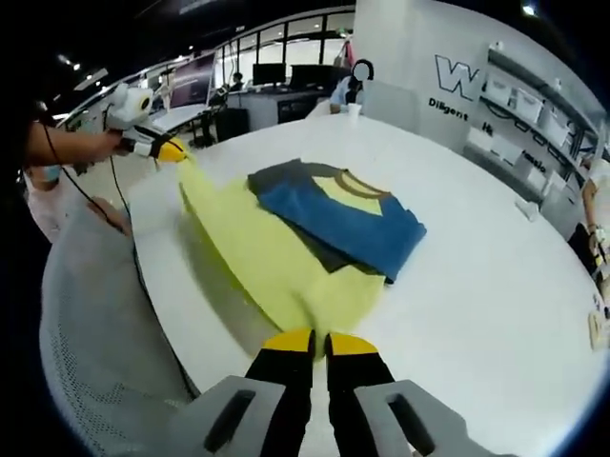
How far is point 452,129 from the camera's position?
1.763 meters

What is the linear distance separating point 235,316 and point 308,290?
0.318 ft

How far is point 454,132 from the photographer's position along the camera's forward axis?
1.772 metres

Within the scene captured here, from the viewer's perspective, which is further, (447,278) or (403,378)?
(447,278)

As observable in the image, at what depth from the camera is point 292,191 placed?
1.259 ft

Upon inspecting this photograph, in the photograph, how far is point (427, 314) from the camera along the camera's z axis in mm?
229

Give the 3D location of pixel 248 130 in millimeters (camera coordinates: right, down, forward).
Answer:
(-899, -1426, 2298)

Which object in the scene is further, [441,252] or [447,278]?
[441,252]

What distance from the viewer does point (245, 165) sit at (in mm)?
477

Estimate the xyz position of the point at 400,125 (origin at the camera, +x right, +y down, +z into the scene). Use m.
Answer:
(0.562, -0.750, 1.101)

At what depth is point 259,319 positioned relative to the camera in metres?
0.218

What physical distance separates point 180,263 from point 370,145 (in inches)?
25.77

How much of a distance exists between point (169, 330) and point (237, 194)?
287 millimetres

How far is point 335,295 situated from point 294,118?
236.0 centimetres

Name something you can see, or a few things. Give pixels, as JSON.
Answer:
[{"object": "mesh chair", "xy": [106, 352]}]

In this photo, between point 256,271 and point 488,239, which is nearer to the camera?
point 256,271

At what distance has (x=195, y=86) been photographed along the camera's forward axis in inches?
19.87

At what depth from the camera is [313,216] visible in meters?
0.335
